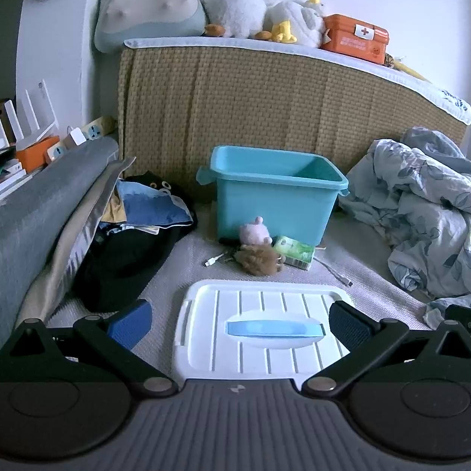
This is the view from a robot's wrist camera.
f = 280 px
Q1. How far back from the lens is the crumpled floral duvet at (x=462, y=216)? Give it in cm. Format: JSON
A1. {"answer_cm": 42.3}

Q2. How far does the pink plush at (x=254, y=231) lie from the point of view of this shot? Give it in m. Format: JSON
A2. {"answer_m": 0.488}

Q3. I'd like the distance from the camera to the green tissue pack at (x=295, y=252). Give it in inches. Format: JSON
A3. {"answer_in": 19.9}

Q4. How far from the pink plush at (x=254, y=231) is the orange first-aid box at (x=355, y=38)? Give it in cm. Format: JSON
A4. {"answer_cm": 63.6}

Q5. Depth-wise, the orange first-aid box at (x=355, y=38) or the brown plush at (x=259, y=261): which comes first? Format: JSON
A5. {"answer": "brown plush"}

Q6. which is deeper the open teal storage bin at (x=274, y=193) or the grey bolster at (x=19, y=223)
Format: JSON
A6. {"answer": "open teal storage bin"}

